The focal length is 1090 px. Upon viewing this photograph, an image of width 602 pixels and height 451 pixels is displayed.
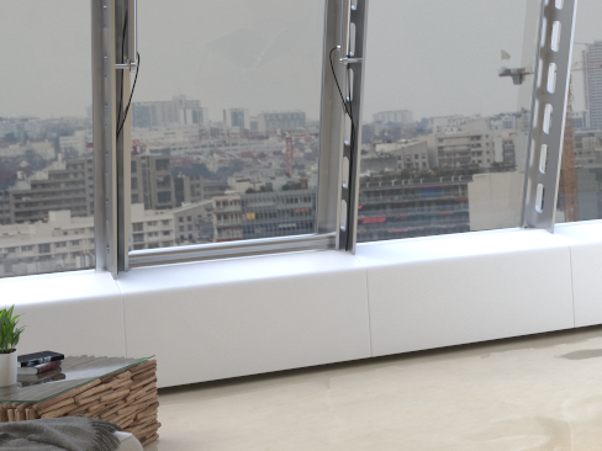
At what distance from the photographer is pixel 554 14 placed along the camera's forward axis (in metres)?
7.40

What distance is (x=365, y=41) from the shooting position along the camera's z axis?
22.1 ft

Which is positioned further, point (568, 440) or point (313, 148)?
point (313, 148)

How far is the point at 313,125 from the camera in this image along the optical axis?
23.5 ft

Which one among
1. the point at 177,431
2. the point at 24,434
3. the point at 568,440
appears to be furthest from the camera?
the point at 177,431

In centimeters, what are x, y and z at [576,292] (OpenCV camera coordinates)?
(192, 47, 755)

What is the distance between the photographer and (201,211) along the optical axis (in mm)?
7096

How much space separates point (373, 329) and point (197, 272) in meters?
1.18

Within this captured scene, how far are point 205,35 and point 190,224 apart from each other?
1.23m

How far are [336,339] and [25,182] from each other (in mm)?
2122

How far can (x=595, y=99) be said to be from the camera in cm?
784

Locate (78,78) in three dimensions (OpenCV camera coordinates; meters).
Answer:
(-1.31, -0.87, 6.56)

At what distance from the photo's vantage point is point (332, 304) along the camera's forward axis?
696 cm

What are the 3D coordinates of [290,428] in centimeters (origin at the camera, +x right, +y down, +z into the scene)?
(-5, 103, 565)

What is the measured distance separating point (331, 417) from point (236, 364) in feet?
3.65

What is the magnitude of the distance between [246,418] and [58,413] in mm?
1324

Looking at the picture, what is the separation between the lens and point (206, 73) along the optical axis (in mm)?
6805

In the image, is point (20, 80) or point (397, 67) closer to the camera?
point (20, 80)

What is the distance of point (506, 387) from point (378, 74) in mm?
2269

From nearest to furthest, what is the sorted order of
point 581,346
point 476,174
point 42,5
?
point 42,5, point 581,346, point 476,174

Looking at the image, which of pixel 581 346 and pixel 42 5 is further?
pixel 581 346

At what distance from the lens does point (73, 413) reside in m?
4.98

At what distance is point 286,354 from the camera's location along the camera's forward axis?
688 centimetres
